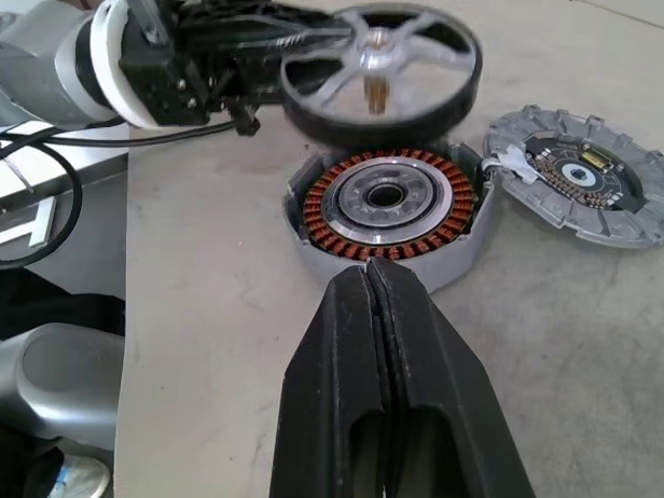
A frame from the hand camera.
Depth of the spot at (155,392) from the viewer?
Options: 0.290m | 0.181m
0.181m
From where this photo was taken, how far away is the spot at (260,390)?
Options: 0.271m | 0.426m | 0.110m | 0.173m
0.173m
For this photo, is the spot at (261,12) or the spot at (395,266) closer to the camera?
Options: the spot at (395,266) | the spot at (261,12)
the spot at (395,266)
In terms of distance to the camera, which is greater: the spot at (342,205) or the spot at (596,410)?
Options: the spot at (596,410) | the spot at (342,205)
the spot at (342,205)
